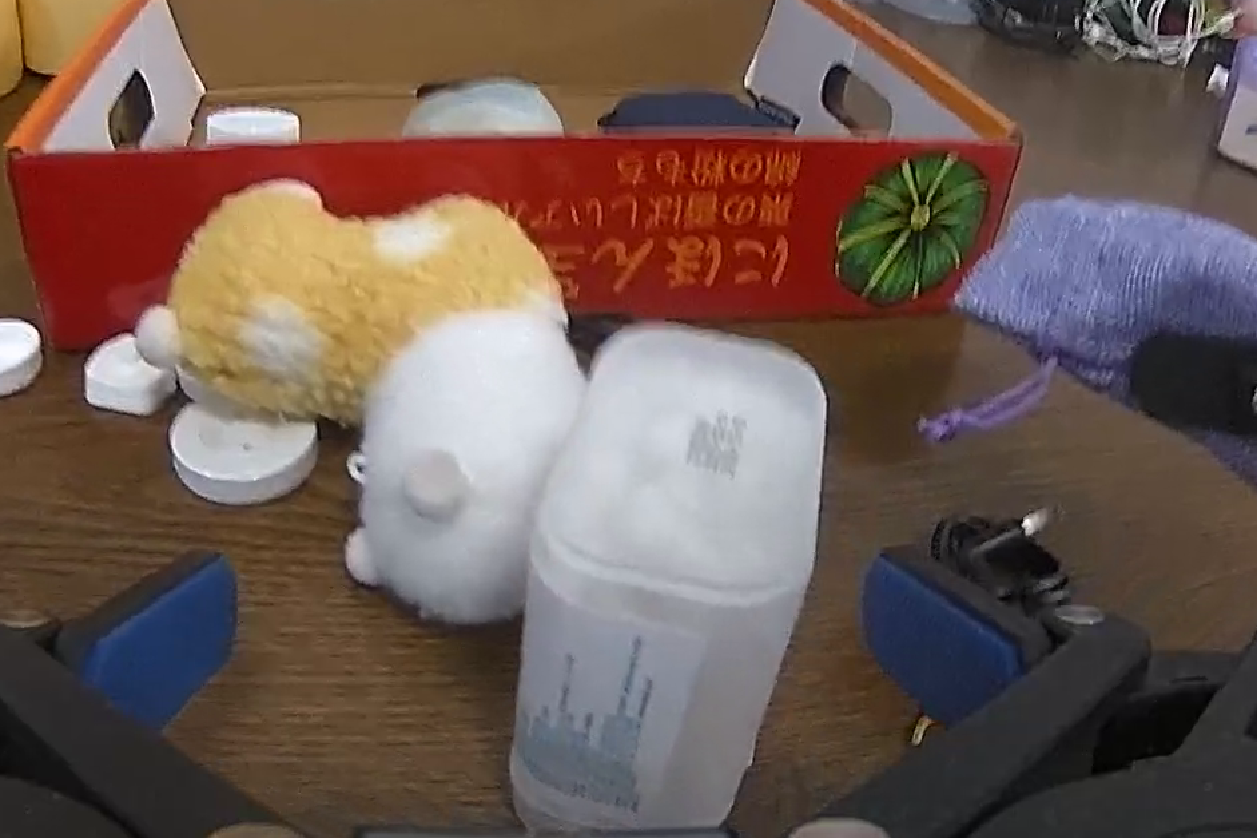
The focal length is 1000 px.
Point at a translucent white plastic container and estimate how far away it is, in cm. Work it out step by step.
Pixel: (673, 570)
Edges: (528, 567), (802, 604)
Apparent size = √((802 − 528)² + (604 − 567)²) = 276 px
Real size ≈ 3.9 cm
Depth = focal length × real size ÷ apparent size = 1000 × 3.9 ÷ 276 = 14.1 cm
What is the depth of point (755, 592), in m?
0.131
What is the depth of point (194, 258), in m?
0.247
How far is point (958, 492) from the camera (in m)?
0.268
